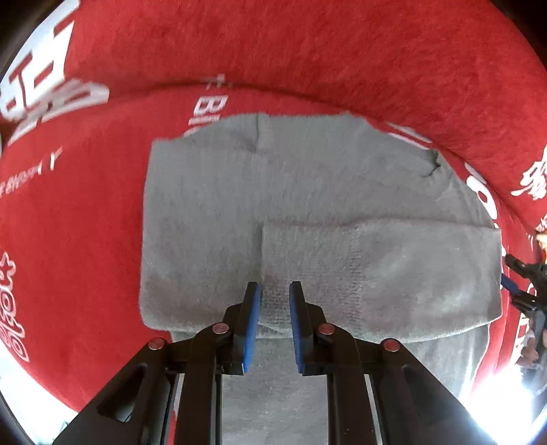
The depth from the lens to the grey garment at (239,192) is 15.2 centimeters.
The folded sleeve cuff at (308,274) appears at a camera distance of 14.4 centimeters.
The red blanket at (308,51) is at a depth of 13.0 centimeters.
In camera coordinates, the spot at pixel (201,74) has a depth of 17.1 centimeters.
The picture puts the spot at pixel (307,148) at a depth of 17.3 centimeters.
